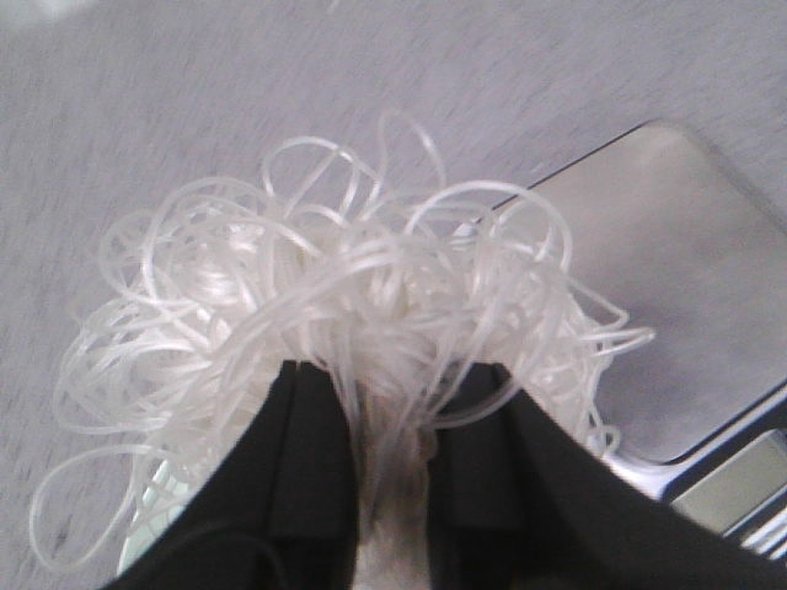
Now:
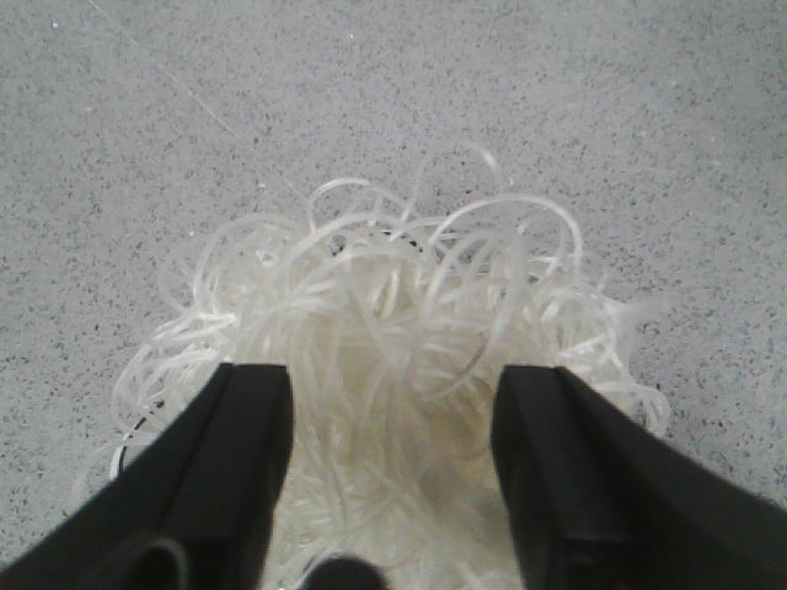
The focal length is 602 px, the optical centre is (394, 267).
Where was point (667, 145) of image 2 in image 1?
out of view
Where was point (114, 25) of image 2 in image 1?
out of view
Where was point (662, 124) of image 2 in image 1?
out of view
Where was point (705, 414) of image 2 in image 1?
out of view
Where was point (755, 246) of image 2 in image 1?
out of view
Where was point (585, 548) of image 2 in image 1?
on the gripper
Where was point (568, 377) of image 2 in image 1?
on the gripper
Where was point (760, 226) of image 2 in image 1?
out of view
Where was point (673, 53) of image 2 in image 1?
out of view
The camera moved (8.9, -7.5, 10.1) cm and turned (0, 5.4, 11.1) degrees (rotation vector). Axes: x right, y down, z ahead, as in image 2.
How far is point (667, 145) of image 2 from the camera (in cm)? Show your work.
Match in image 1: out of view, so can't triangulate
Depth ≈ 30.0 cm
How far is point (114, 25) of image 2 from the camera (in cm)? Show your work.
Match in image 1: out of view, so can't triangulate
Depth ≈ 36.9 cm
